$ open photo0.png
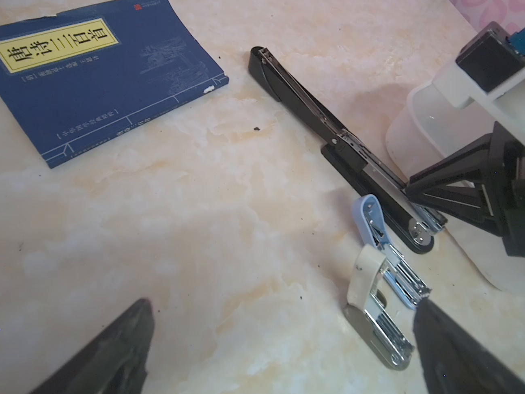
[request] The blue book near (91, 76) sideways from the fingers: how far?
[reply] Laterally, the blue book near (91, 76) lies away from the gripper tips by 17.2 centimeters left.
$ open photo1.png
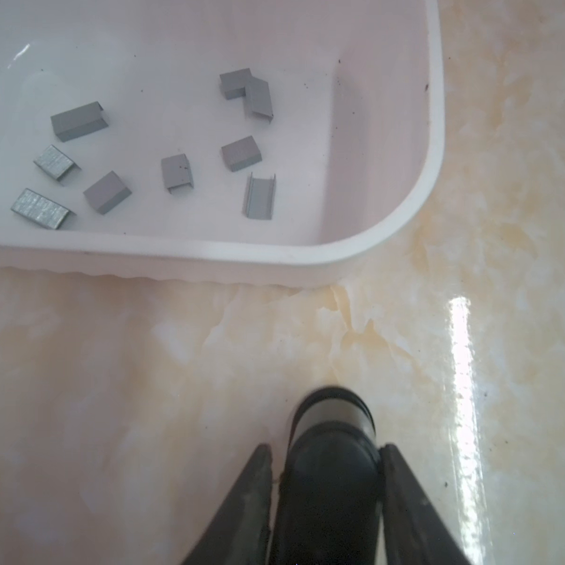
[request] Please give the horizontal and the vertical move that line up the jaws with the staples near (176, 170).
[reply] The end effector points straight at the staples near (176, 170) after shifting 7.6 centimeters left and 6.1 centimeters up.
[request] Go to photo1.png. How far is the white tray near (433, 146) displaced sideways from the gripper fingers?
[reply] With respect to the gripper tips, the lateral displacement of the white tray near (433, 146) is 3.8 centimeters right.
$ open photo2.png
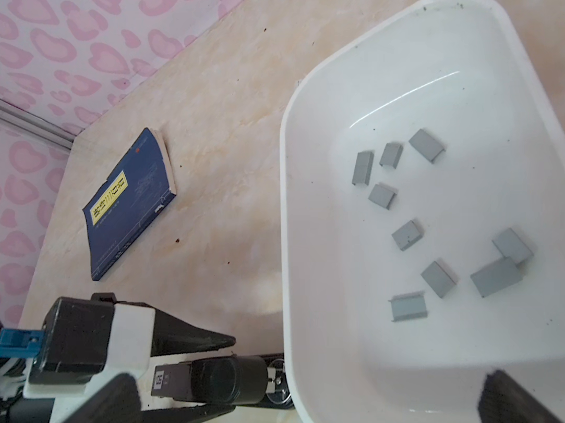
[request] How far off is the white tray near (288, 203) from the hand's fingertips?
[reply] The gap from the gripper tips to the white tray near (288, 203) is around 15.7 centimeters.
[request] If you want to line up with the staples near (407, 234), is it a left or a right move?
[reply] For alignment with the staples near (407, 234), the direction of travel is right.
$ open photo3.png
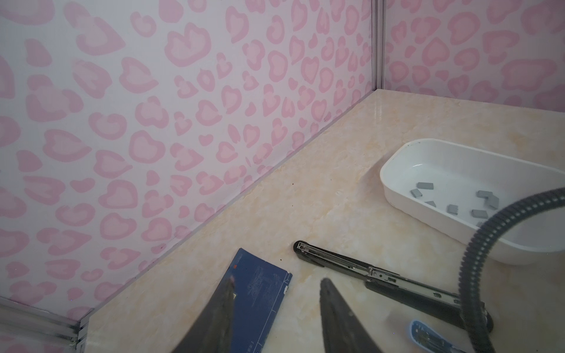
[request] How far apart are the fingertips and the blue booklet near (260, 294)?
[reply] The blue booklet near (260, 294) sits 32.5 centimeters from the gripper's fingertips.
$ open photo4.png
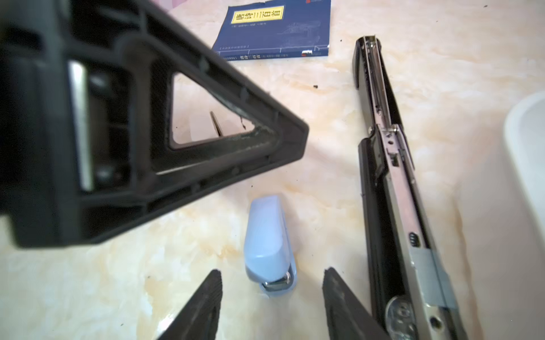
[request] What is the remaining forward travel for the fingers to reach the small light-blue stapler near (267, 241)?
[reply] Only counting the approach direction, the small light-blue stapler near (267, 241) is forward of the fingertip plane by 1.7 centimeters.
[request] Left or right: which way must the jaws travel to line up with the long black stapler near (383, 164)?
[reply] From the hand's current position, the long black stapler near (383, 164) is to the right.
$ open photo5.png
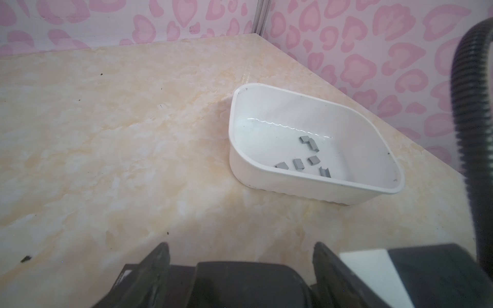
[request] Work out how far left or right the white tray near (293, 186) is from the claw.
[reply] I need to move sideways to line up with the white tray near (293, 186), and the move is 7.0 centimeters right.
